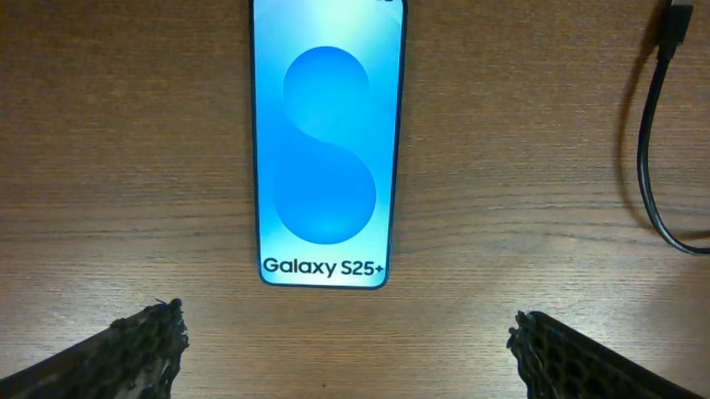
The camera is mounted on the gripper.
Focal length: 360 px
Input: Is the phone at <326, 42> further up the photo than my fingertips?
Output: yes
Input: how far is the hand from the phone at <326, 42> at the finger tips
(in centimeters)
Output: 13.8
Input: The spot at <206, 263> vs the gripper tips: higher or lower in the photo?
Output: higher
